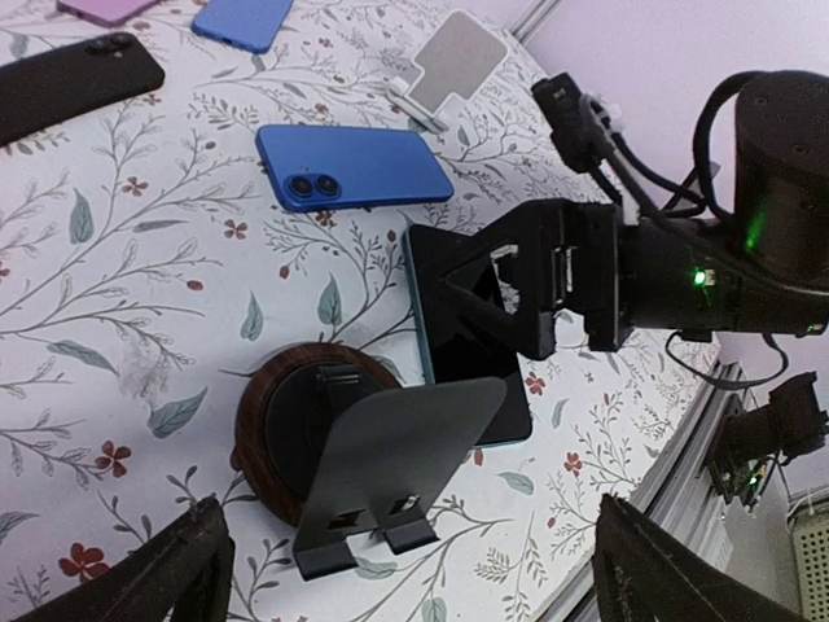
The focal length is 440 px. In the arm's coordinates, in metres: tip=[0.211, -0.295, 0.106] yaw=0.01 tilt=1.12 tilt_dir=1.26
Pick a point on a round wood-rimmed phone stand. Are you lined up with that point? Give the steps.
Round wood-rimmed phone stand: pixel (286, 414)
Spot straight below the gripper: (295, 535)
Error right in the picture: about -0.006 m
Error up in the picture: about 0.051 m
Picture right, in the arm's axes = (cos(yaw), sin(yaw)) = (cos(0.01), sin(0.01)) = (1.000, 0.010)
Picture up, in the arm's axes = (-sin(yaw), cos(yaw)) = (-0.010, 1.000)
Move = error right * picture right + error up * picture up = -0.006 * (1.000, 0.010) + 0.051 * (-0.010, 1.000) = (-0.007, 0.051) m
Goal = tip + move = (0.211, -0.295) + (-0.007, 0.051) = (0.204, -0.244) m
Distance to move = sqrt((-0.007)^2 + 0.051^2) = 0.051 m
Lined up (within 0.02 m)? 0.051 >= 0.02, so no
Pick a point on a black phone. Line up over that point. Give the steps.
Black phone: pixel (456, 350)
Spot straight below the gripper: (295, 535)
Error right in the picture: about 0.088 m
Error up in the picture: about 0.110 m
Picture right, in the arm's axes = (cos(yaw), sin(yaw)) = (cos(0.01), sin(0.01)) = (1.000, 0.010)
Picture up, in the arm's axes = (-sin(yaw), cos(yaw)) = (-0.010, 1.000)
Move = error right * picture right + error up * picture up = 0.088 * (1.000, 0.010) + 0.110 * (-0.010, 1.000) = (0.087, 0.111) m
Goal = tip + move = (0.211, -0.295) + (0.087, 0.111) = (0.298, -0.184) m
Distance to move = sqrt(0.087^2 + 0.111^2) = 0.141 m
Lined up before the move (within 0.02 m)? 0.141 >= 0.02, so no
